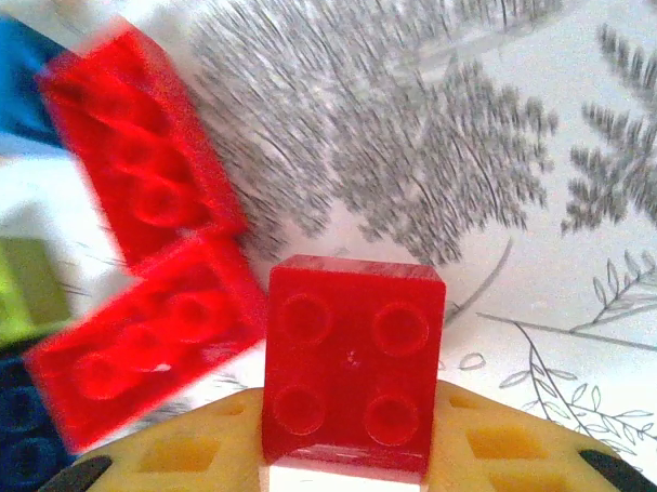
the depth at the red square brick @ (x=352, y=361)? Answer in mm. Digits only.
75
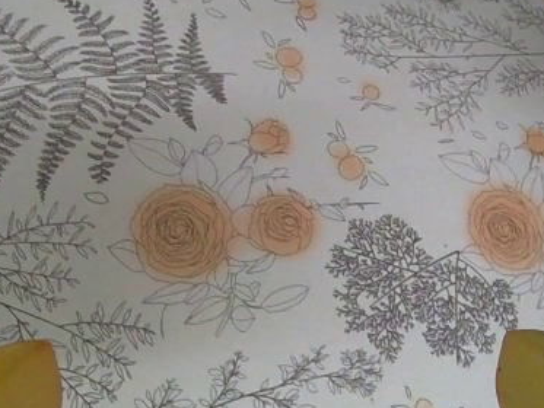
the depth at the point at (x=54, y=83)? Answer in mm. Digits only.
236
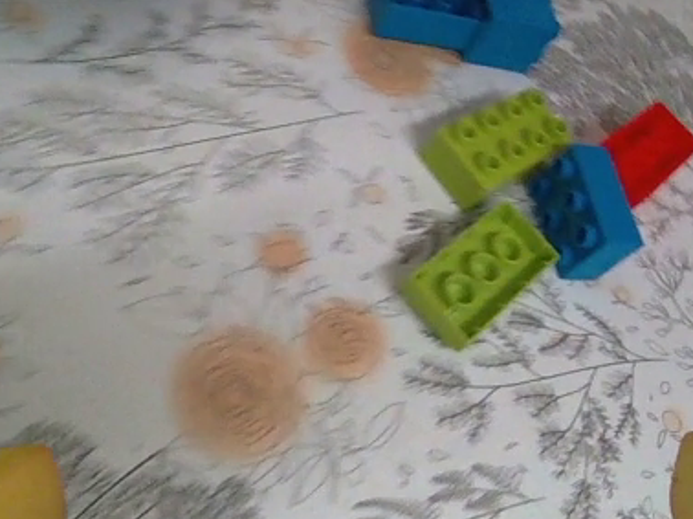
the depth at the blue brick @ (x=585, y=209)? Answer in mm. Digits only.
282
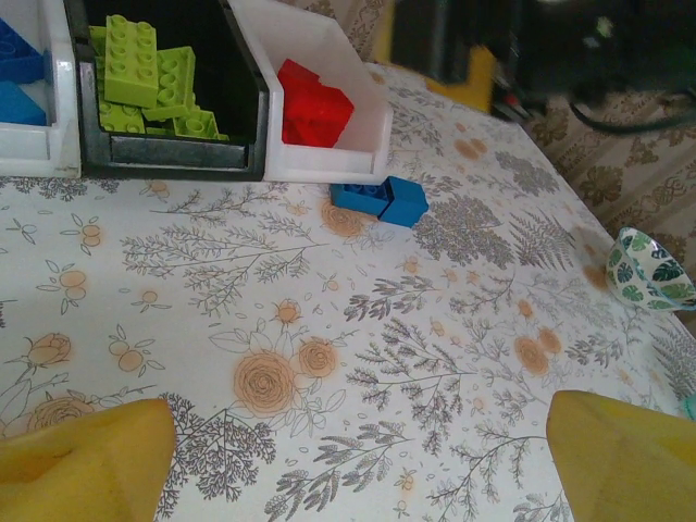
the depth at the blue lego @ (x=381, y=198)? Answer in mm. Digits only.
394
